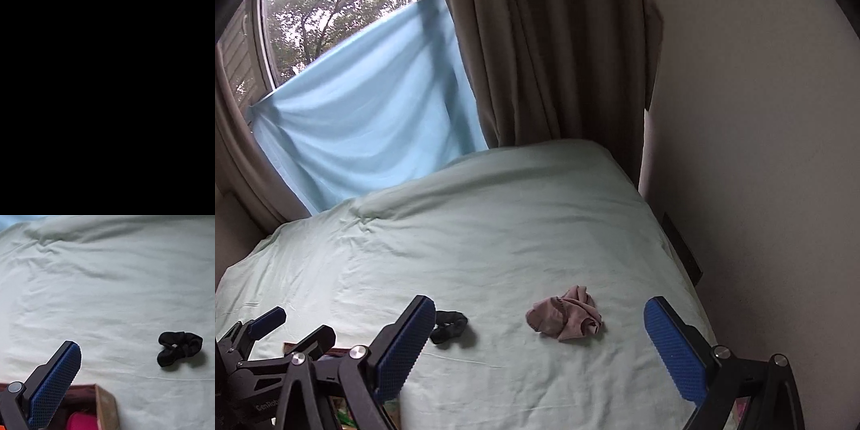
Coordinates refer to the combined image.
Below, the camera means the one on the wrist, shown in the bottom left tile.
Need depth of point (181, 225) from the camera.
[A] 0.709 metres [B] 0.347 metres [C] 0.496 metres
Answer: [C] 0.496 metres
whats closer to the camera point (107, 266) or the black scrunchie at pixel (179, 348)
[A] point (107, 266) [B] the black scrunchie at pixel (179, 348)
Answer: [B] the black scrunchie at pixel (179, 348)
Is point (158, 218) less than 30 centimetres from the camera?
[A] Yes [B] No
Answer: [B] No
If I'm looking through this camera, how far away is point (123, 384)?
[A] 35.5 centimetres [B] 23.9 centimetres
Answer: [A] 35.5 centimetres
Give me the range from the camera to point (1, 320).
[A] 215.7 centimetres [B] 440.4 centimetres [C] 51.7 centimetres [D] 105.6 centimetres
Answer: [C] 51.7 centimetres
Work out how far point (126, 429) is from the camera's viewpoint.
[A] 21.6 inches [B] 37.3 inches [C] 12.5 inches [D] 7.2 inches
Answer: [C] 12.5 inches
